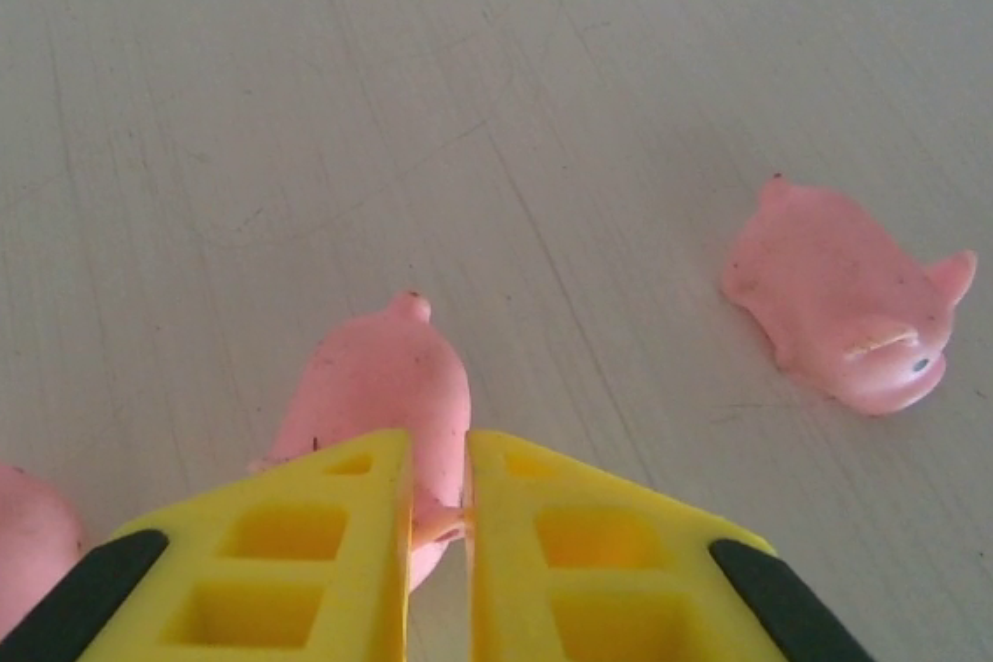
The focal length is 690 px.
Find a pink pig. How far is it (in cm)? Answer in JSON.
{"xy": [853, 316], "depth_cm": 12.3}
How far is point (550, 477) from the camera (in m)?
0.076
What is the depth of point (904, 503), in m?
0.134
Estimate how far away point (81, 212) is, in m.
0.135
